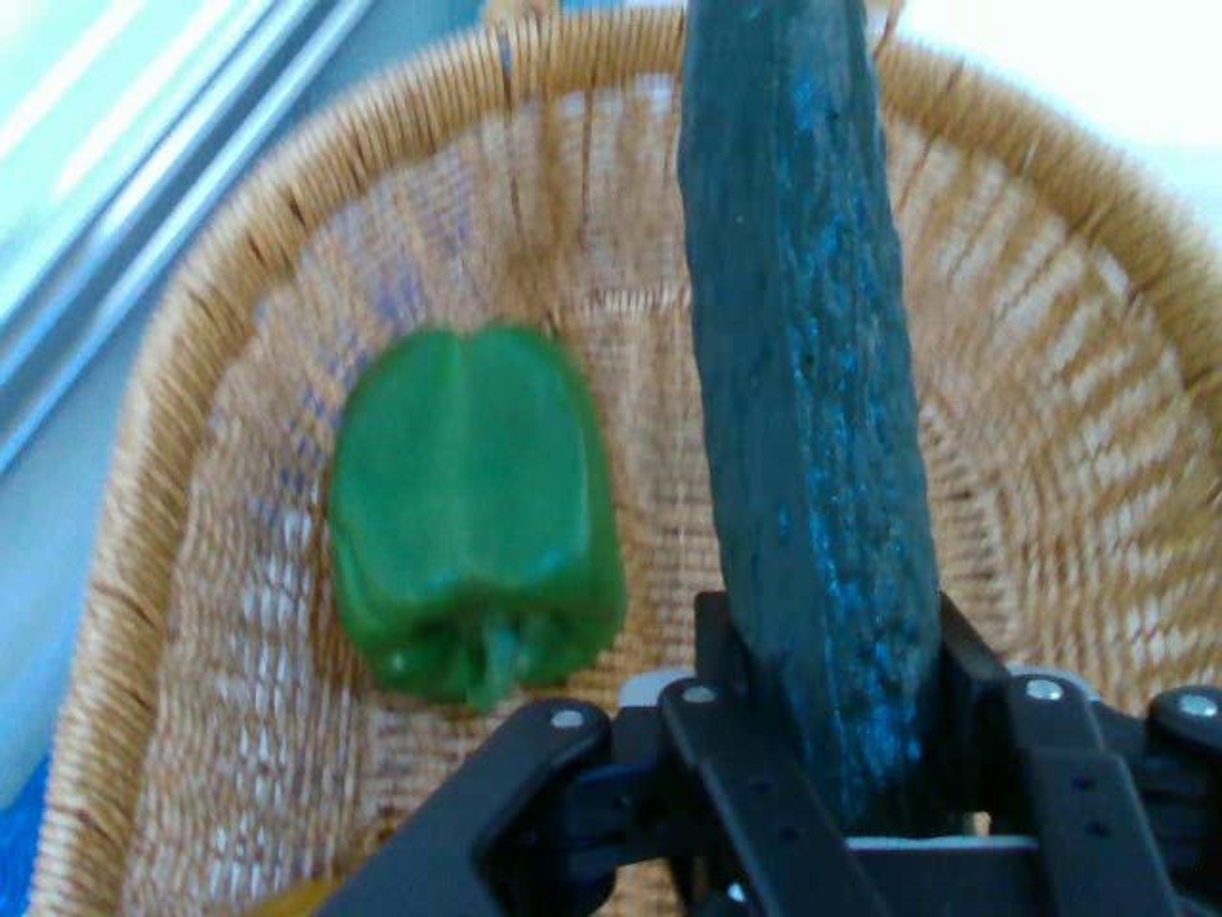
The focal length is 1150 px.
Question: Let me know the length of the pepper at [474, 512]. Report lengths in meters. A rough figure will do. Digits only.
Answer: 0.09

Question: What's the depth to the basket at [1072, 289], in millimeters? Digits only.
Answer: 308

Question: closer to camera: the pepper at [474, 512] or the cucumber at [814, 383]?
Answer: cucumber

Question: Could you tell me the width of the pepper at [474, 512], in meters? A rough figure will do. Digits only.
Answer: 0.06

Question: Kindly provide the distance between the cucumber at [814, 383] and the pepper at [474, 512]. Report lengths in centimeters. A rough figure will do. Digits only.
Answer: 12

